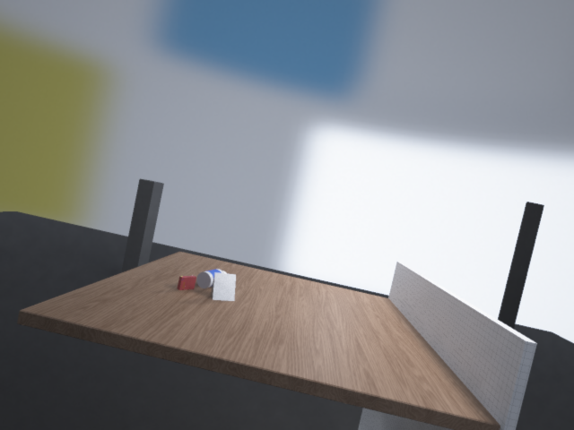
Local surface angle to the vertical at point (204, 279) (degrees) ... 1
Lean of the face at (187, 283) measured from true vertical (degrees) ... 0
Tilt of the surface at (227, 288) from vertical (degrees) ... 24
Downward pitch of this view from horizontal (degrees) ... 2
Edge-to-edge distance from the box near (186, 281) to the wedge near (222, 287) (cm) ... 6.5
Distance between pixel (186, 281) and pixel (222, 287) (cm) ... 11.3
